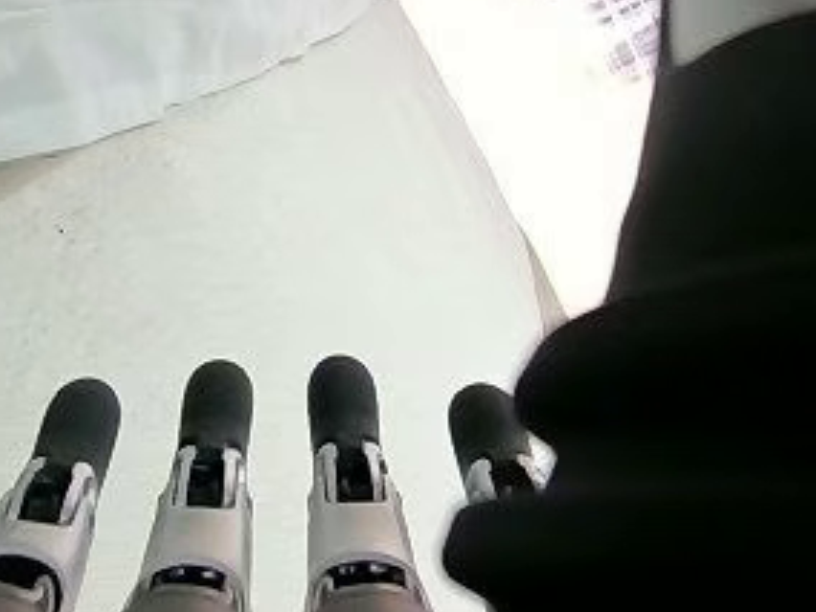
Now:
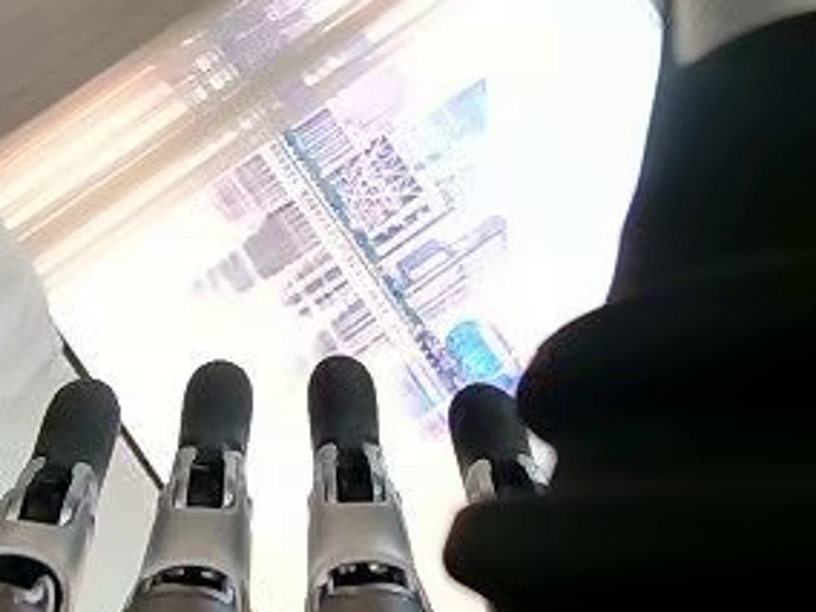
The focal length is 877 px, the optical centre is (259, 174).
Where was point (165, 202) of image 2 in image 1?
out of view
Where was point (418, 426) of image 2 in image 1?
hidden
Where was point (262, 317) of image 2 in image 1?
[561, 21]
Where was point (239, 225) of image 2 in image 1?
out of view
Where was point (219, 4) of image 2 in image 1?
out of view
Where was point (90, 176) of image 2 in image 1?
out of view
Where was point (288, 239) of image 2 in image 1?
out of view
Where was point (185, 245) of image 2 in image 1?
out of view
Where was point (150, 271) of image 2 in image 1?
out of view
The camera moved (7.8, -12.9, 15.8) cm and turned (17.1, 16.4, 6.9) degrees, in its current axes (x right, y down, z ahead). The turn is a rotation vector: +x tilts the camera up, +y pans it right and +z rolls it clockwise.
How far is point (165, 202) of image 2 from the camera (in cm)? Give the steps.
In image 1: out of view, so can't triangulate
Estimated depth ≈ 230.6 cm
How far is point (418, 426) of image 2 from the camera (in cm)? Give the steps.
In image 1: hidden, so can't triangulate
Estimated depth ≈ 239.9 cm
